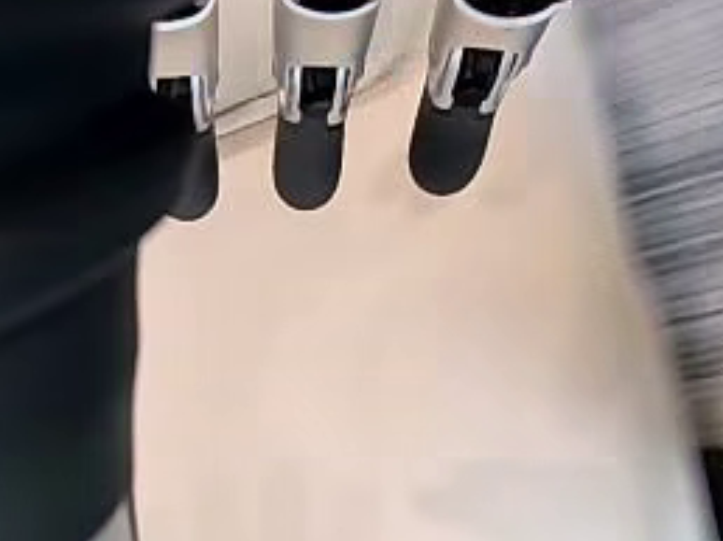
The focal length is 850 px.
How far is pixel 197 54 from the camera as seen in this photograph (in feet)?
0.46

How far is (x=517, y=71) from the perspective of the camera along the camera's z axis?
161 mm

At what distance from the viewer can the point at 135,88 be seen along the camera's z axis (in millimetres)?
59

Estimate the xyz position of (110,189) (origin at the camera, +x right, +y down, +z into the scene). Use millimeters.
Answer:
(-17, -6, 56)

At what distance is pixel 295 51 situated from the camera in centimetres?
16.0

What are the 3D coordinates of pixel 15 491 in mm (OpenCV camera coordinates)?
(-24, 15, 55)

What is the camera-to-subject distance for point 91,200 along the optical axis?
0.179 feet

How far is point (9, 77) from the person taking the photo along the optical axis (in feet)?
0.16

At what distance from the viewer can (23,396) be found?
0.05m

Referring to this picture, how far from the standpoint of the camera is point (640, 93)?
2.205 ft

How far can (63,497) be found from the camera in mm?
58

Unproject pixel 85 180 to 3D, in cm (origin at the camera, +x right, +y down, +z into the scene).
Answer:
(-1.8, -0.6, 5.4)
